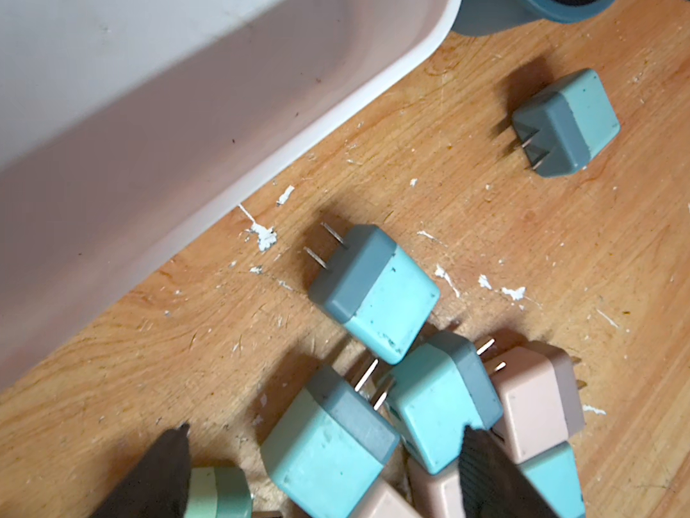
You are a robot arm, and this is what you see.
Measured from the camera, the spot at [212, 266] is 18.7 centimeters away.
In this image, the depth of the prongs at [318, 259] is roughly 18.9 centimeters.
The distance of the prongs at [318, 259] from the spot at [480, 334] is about 10.7 centimeters.
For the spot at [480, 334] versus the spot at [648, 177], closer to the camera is the spot at [480, 334].
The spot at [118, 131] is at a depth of 16.4 centimeters.
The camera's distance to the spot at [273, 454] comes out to 18.4 centimeters.
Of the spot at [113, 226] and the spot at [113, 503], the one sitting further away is the spot at [113, 226].
